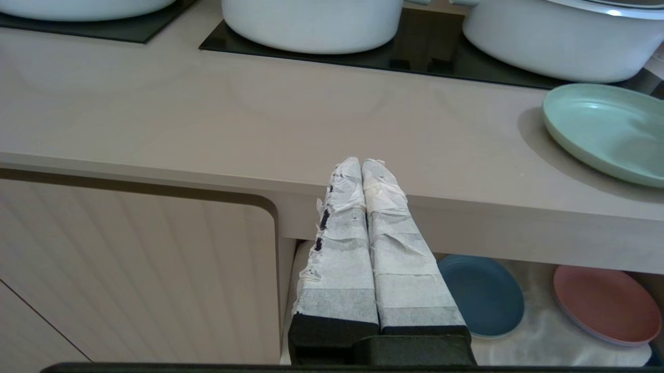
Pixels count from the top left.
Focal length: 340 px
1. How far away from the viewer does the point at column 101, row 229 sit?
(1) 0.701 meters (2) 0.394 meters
2
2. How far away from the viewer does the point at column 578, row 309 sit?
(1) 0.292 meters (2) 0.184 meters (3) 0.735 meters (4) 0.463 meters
3
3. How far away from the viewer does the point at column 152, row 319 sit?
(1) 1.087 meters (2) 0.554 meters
2
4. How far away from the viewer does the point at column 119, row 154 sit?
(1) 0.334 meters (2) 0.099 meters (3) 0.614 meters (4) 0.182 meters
1
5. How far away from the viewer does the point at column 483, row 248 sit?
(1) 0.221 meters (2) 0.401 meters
2
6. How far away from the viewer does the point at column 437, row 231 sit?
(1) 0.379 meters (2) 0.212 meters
1
